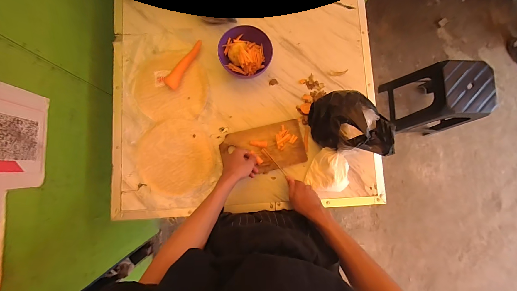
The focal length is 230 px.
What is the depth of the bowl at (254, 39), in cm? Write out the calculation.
Edge pixels: (217, 50), (272, 50)
True span ~ 16.4 cm
Apparent span = 272 - 217 = 55 px
Depth = focal length * true span / apparent span = 230 * 16.4 / 55 = 68.6 cm
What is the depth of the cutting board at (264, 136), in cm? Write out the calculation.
Edge pixels: (227, 144), (305, 126)
True span ~ 23.6 cm
Apparent span = sqrt((305 - 227)**2 + (144 - 126)**2) = 80 px
Depth = focal length * true span / apparent span = 230 * 23.6 / 80 = 67.8 cm
